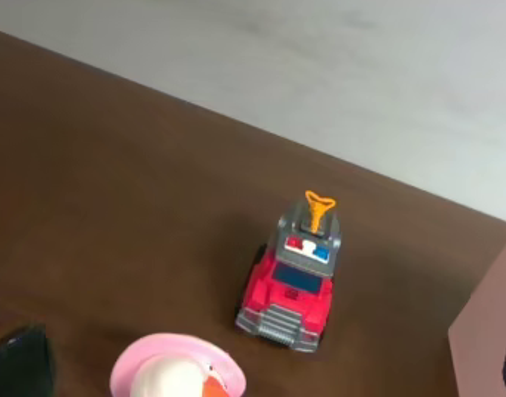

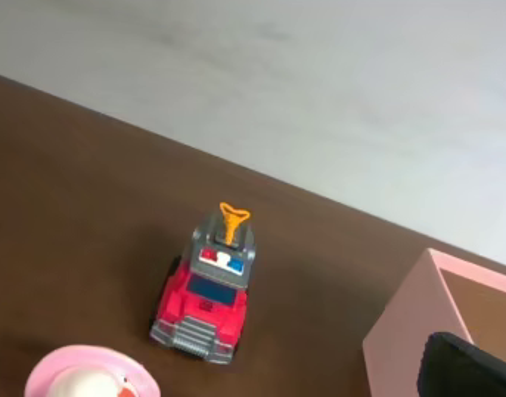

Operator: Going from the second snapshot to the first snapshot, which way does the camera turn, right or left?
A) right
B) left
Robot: B
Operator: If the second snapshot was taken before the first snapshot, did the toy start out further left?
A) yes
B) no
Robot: A
